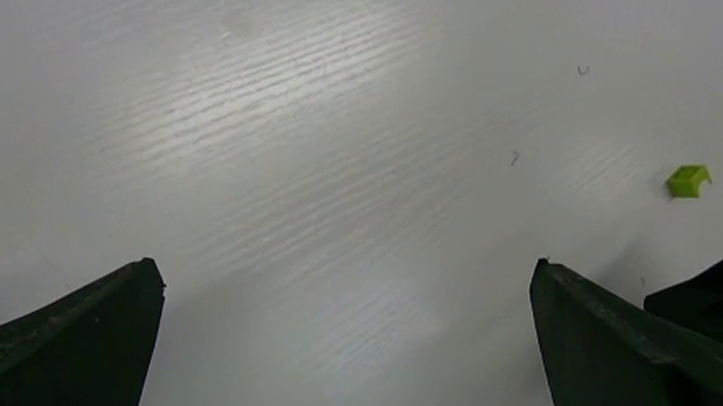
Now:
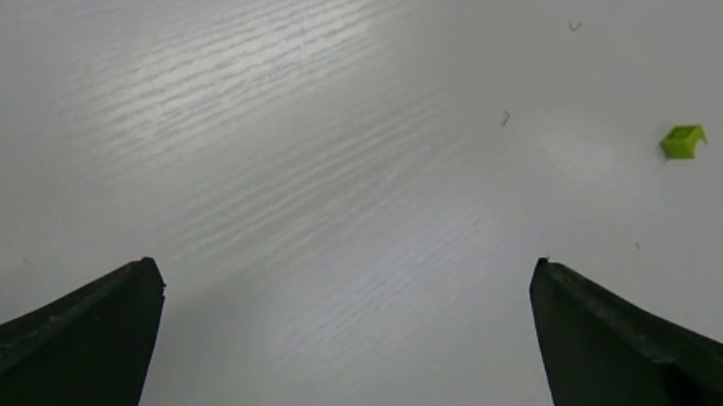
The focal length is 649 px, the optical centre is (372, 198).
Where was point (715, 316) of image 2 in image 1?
hidden
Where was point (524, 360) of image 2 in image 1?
[528, 390]
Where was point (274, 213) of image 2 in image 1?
[294, 245]
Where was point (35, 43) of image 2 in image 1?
[82, 86]
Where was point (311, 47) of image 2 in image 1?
[332, 90]
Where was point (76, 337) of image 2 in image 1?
on the gripper
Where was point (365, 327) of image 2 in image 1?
[376, 354]
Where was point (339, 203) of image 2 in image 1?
[354, 236]
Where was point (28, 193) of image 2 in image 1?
[71, 223]
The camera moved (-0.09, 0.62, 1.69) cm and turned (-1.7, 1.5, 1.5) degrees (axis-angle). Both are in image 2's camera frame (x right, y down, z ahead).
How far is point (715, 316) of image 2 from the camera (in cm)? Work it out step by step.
Match in image 1: hidden, so can't triangulate
Estimated depth: about 39.2 cm
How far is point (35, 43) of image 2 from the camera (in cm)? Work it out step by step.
Match in image 1: (82, 86)
Lens distortion: small
With the camera's turn undone = (82, 86) rotated by (1.7, -1.5, -1.5) degrees = (57, 73)
Parallax in y = 73 - 43 = 30 px
Pixels from centre = 73 - 198 = -125 px
Depth = (focal length * move down - pixels from centre * move ahead) / parallax = (649 * 0.62 - (-125) * 1.69) / 30 = (402.38 - (-211.25)) / 30 = 613.63 / 30 = 20.5 cm
